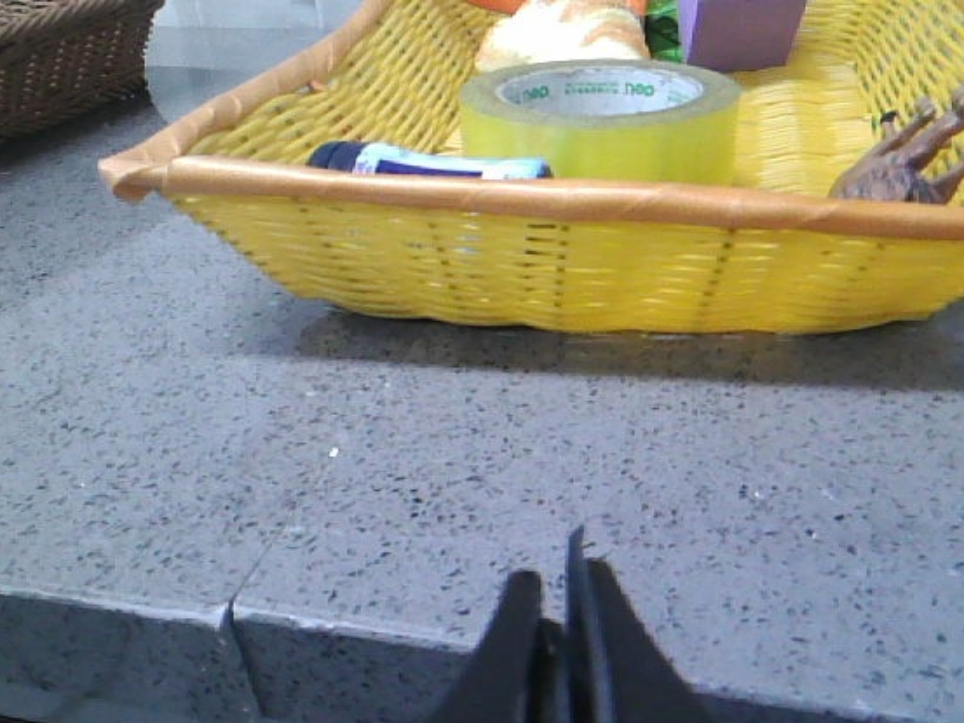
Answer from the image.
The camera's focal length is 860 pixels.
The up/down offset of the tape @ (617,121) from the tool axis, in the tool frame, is 56 millimetres up.
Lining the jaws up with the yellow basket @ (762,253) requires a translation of 57 millimetres right and 24 millimetres up.
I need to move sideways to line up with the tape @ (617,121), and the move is 21 millimetres right.
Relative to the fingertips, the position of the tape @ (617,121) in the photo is higher.
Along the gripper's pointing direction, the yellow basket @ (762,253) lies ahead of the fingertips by 144 millimetres.
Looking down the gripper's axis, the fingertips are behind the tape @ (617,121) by 218 millimetres.
